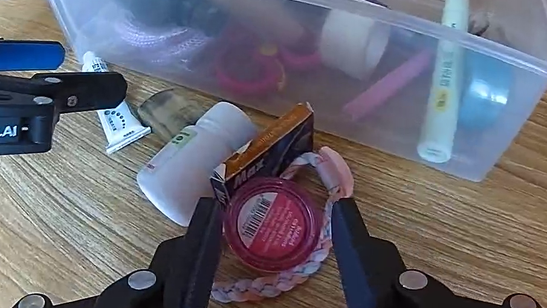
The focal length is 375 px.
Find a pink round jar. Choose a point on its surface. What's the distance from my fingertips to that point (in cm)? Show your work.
Where the fingertips would meet: at (276, 220), depth ~ 12.9 cm
Pink round jar: at (274, 224), depth ~ 13.2 cm
Ahead = object depth - fingertip depth = 13.2 - 12.9 = 0.3 cm
Right of the fingertips ~ -0.1 cm
Down from the fingertips ~ 0.2 cm
Distance = sqrt(ahead**2 + right**2 + down**2) = sqrt(0.3**2 + (-0.1)**2 + 0.2**2) = 0.4 cm
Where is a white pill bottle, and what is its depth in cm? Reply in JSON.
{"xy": [190, 164], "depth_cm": 13.7}
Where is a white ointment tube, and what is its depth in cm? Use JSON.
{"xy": [114, 121], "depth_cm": 17.7}
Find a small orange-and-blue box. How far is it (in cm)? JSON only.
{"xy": [274, 149], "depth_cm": 14.3}
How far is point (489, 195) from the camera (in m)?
0.145
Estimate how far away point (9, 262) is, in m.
0.135
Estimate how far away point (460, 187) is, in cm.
15.0
